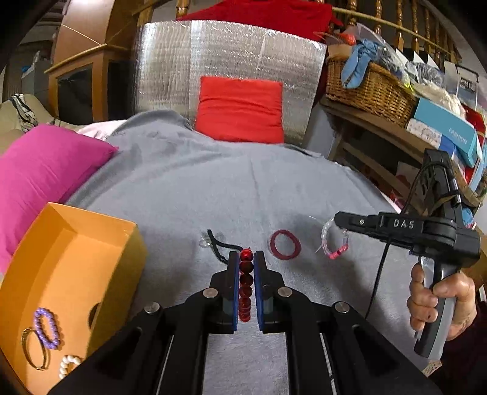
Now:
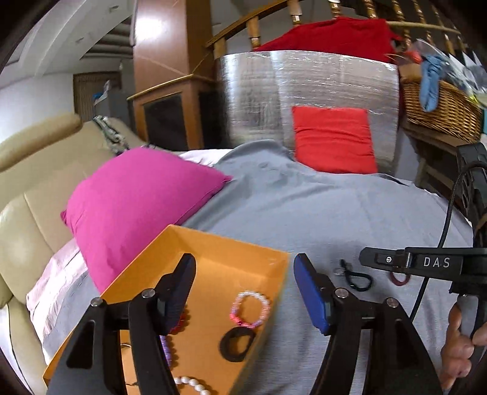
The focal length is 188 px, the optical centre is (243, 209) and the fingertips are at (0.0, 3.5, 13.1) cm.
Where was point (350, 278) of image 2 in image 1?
[218, 249]
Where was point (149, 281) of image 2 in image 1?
[38, 263]
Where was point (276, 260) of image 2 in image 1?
[128, 231]
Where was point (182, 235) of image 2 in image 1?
[60, 213]
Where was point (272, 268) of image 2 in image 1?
[126, 239]
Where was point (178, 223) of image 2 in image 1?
[61, 200]
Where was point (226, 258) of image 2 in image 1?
[96, 233]
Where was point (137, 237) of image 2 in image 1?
[27, 220]
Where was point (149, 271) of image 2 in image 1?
[36, 252]
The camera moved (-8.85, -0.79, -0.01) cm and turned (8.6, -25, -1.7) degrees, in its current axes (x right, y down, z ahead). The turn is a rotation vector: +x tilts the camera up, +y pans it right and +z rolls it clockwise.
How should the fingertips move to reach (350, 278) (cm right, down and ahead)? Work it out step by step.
In image 1: (218, 249)
Lens distortion: too large to triangulate
Estimated depth ~ 23.9 cm
Right of the camera ~ 16.4 cm
Down from the camera ~ 10.5 cm
From the fingertips = (right, down, depth) - fingertips = (16.4, 10.5, 23.9) - (0.0, 3.5, 13.1) = (16.4, 7.0, 10.8) cm
Would closing now pinch that exact spot? no
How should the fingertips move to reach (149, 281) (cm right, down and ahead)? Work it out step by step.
In image 1: (38, 263)
Lens distortion: too large to triangulate
Estimated depth ~ 25.7 cm
Right of the camera ~ -15.0 cm
Down from the camera ~ 11.5 cm
From the fingertips = (right, down, depth) - fingertips = (-15.0, 11.5, 25.7) - (0.0, 3.5, 13.1) = (-15.0, 8.0, 12.6) cm
Would closing now pinch that exact spot? no
